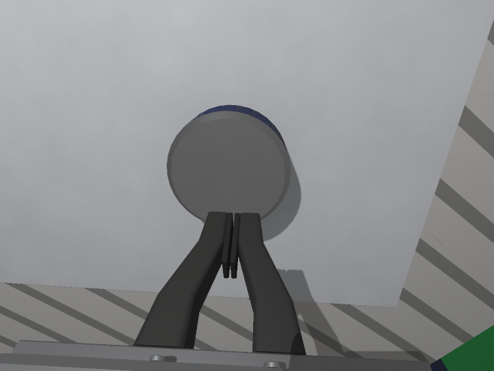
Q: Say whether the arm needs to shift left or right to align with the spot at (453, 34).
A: Hmm, right.
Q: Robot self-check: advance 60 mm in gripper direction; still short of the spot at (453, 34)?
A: Yes
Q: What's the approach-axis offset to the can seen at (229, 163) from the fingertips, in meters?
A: 0.055 m from the fingertips.
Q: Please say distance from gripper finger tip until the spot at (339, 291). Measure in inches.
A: Approximately 7.1 in.
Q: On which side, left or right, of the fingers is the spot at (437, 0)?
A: Looks like right.
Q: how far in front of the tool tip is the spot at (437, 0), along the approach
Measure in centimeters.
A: 12.2 cm in the pointing direction.
